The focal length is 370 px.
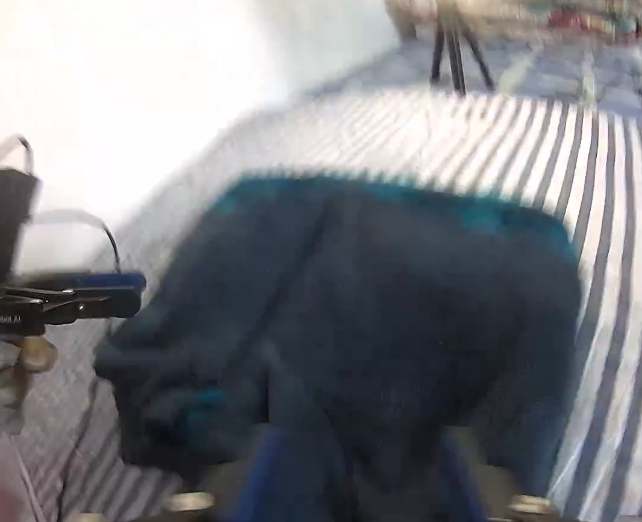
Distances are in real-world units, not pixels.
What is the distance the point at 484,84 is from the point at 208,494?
0.673 meters

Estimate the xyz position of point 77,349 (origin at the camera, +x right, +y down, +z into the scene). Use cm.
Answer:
(-29.6, 8.9, 37.0)

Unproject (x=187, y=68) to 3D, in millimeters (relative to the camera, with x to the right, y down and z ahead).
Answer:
(-256, -377, 612)

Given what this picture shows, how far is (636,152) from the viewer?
300 millimetres

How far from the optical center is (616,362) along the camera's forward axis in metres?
0.159

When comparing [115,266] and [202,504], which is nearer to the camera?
[202,504]

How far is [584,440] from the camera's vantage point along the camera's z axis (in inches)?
5.41

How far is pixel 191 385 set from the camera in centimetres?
19.7

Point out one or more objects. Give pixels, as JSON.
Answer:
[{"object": "garment", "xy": [412, 308]}]

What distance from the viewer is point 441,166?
0.379 meters

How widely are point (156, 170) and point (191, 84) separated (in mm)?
179

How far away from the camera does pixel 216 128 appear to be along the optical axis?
0.699 metres

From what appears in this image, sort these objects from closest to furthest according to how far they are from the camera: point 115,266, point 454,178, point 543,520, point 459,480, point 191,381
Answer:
point 543,520 < point 459,480 < point 191,381 < point 454,178 < point 115,266

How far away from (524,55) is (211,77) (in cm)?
67.5

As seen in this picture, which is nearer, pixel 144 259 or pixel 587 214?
pixel 587 214

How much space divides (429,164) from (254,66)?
531mm

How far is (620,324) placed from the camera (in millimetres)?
174

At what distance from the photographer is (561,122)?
387 millimetres
